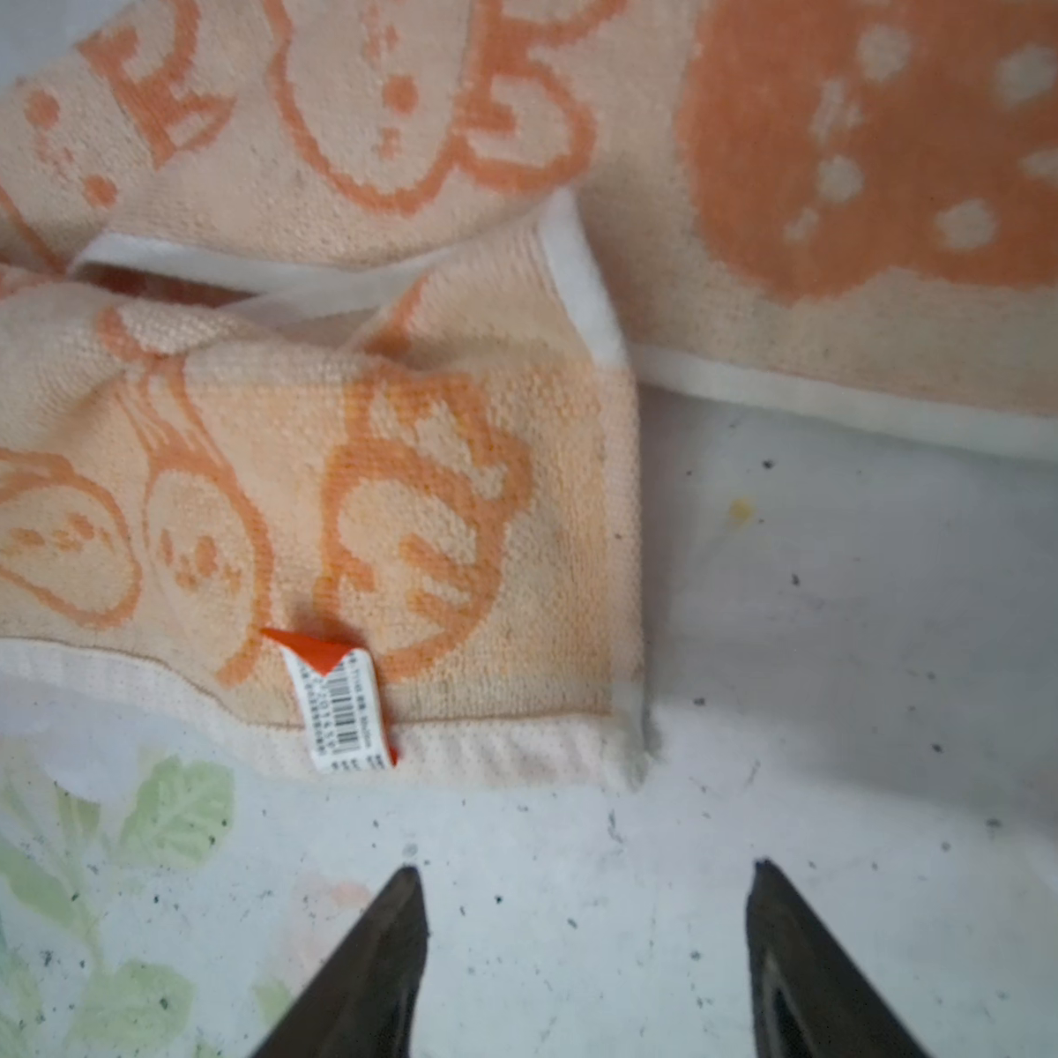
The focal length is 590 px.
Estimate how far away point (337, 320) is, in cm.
11.9
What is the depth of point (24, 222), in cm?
14.0
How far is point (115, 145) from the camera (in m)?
0.131
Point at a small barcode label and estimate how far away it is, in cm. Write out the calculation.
Pixel: (343, 711)
Opposite edges: (312, 637), (366, 770)
Apparent span = √((366 − 312)² + (770 − 637)²) = 144 px
True span ≈ 3.1 cm
Depth = focal length × true span / apparent span = 590 × 3.1 / 144 = 12.7 cm
